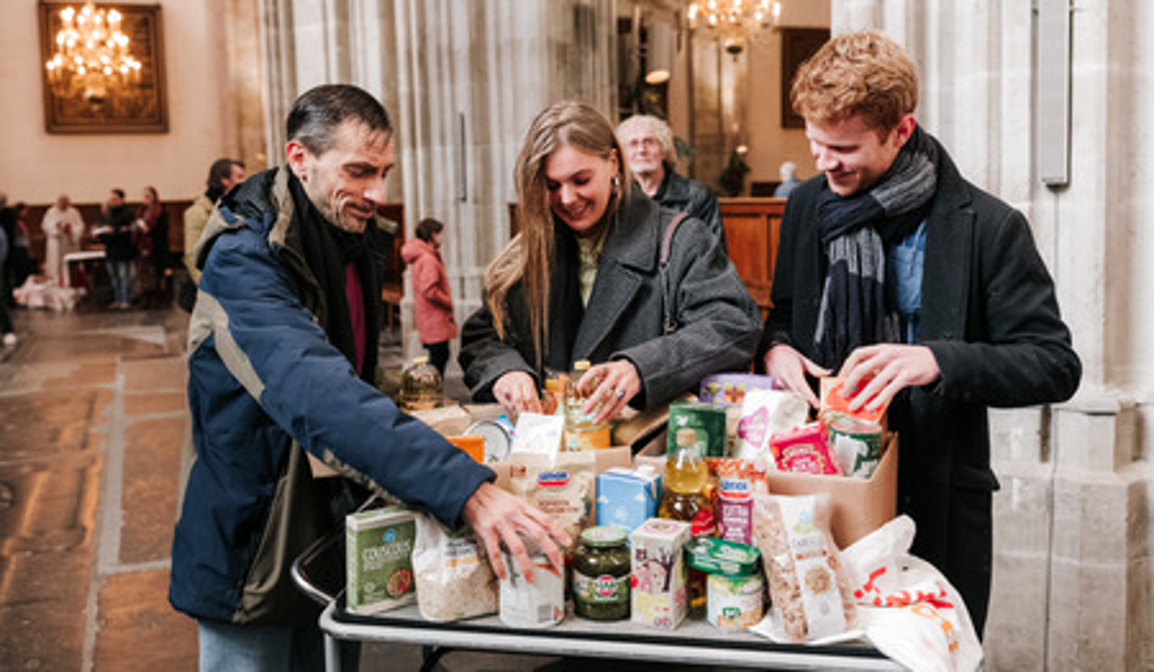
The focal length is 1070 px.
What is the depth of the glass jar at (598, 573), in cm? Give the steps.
Edge pixels: (601, 525), (601, 621)
Actual size ≈ 15.8 cm
Size in the image = 621 - 525 = 96 px
Distance from the camera = focal length · actual size / size in the image = 1070 · 15.8 / 96 = 176.1 cm
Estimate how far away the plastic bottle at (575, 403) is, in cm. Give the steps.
Edge pixels: (583, 360), (588, 450)
Actual size ≈ 18.0 cm
Size in the image = √((588 - 583)² + (450 - 360)²) = 90 px
Distance from the camera = focal length · actual size / size in the image = 1070 · 18.0 / 90 = 214.0 cm
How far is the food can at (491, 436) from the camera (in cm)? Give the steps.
Edge pixels: (465, 433), (512, 433)
Actual size ≈ 9.5 cm
Size in the image = 512 - 465 = 47 px
Distance from the camera = focal length · actual size / size in the image = 1070 · 9.5 / 47 = 216.3 cm
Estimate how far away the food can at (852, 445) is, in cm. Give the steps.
Edge pixels: (855, 416), (855, 478)
Actual size ≈ 11.1 cm
Size in the image = 478 - 416 = 62 px
Distance from the camera = focal length · actual size / size in the image = 1070 · 11.1 / 62 = 191.6 cm
